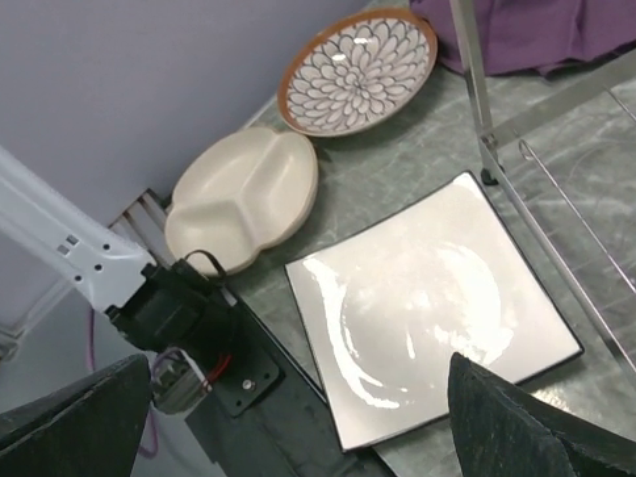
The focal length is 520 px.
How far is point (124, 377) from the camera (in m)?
0.13
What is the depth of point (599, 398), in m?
0.40
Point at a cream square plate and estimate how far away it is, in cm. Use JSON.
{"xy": [430, 284], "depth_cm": 48.7}
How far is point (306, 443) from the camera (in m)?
0.48
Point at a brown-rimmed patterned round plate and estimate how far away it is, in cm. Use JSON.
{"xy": [365, 65], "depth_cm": 66.0}
